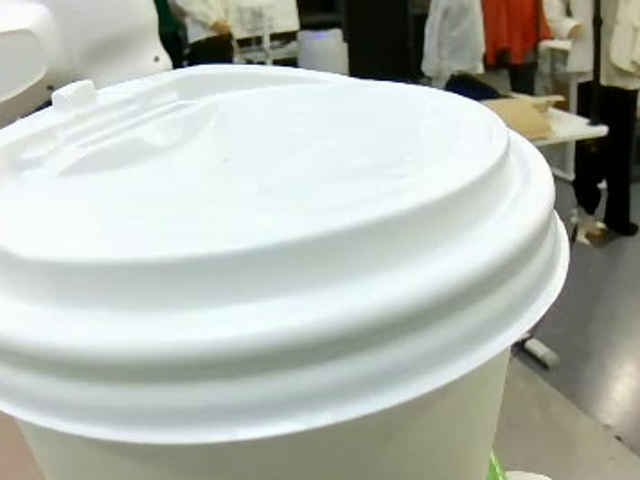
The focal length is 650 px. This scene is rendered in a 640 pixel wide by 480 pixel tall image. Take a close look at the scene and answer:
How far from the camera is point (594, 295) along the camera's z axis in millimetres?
2808

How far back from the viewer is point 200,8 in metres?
3.987

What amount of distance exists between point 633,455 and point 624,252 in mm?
1579

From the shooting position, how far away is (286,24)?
493.0cm

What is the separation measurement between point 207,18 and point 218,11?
3.92 inches

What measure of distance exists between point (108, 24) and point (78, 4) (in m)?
0.027

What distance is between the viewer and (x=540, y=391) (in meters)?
2.190

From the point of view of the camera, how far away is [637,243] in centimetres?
327.8

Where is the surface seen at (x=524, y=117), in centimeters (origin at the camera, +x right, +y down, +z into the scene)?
(60.8, -36.2, 186.6)

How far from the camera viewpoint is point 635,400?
2.117 meters

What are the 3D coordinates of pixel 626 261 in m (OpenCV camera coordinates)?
(1.555, 0.100, 3.078)

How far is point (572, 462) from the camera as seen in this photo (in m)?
1.848

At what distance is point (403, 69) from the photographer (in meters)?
6.906

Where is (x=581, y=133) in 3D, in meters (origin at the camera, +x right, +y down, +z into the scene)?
(0.798, -0.322, 1.874)

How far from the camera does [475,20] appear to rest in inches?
134.88
